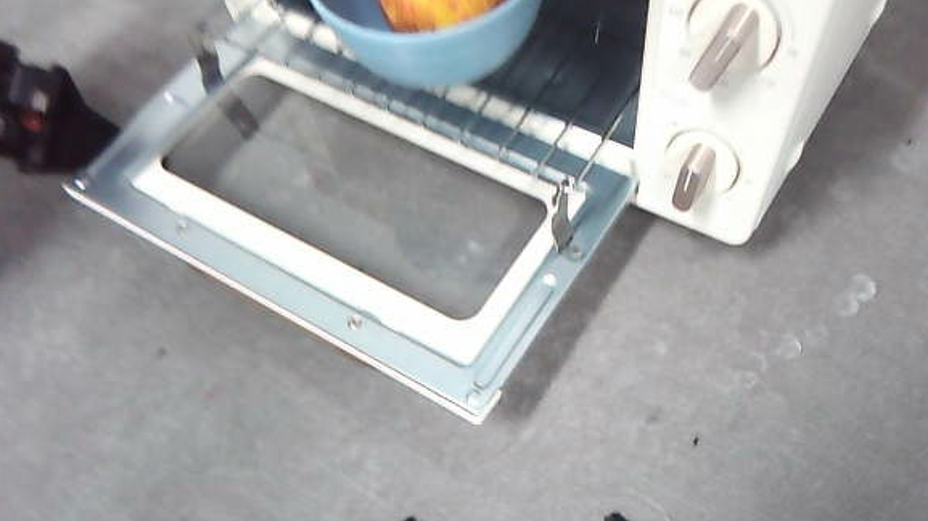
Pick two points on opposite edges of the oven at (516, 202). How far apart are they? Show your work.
Physical size: about 38.0 cm
Opposite edges: (82, 202), (771, 202)
Apparent size = 771 - 82 = 689 px
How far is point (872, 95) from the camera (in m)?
0.459
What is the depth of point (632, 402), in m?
0.384
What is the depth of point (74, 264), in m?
0.452
